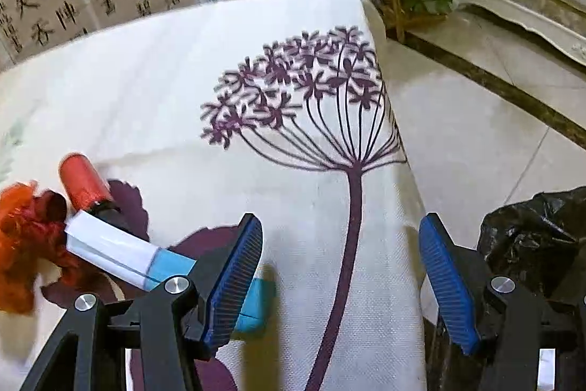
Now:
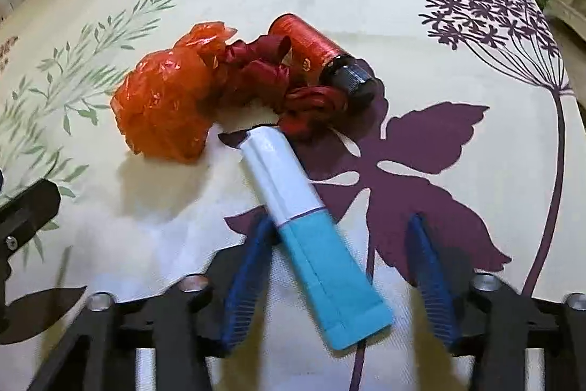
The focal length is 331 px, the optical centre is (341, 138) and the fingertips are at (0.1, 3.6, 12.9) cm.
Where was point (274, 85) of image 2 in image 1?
[46, 244]
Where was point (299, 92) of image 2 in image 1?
[61, 250]
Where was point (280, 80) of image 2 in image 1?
[48, 239]
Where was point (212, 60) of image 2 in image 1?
[15, 226]
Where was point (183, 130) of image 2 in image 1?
[3, 295]
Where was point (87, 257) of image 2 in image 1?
out of view
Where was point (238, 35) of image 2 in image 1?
[41, 185]
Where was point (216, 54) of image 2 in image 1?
[17, 219]
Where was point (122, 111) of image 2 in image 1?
out of view
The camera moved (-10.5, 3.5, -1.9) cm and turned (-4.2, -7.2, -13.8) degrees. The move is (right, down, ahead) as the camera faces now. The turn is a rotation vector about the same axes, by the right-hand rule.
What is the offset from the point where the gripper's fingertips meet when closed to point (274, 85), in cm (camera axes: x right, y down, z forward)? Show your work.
Same point in image 1: (46, 244)
Lens distortion: too large to triangulate
Depth ~ 14.3 cm
Right of the camera = (x - centre x) * depth / focal length = (274 - 341) * 14.3 / 331 = -2.9 cm
Down from the camera = (y - centre y) * depth / focal length = (85 - 138) * 14.3 / 331 = -2.3 cm
From the fingertips = (right, down, depth) - fingertips = (-2.9, -2.3, 14.3) - (0.1, 3.6, 12.9) = (-3.0, -5.9, 1.4) cm
Between the fingers? no
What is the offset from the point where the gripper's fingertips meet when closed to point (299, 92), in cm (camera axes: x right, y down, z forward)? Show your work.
Same point in image 1: (61, 250)
Lens distortion: too large to triangulate
Depth ~ 14.4 cm
Right of the camera = (x - centre x) * depth / focal length = (299 - 341) * 14.4 / 331 = -1.8 cm
Down from the camera = (y - centre y) * depth / focal length = (92 - 138) * 14.4 / 331 = -2.0 cm
From the fingertips = (right, down, depth) - fingertips = (-1.8, -2.0, 14.4) - (0.1, 3.6, 12.9) = (-1.9, -5.6, 1.5) cm
Between the fingers? no
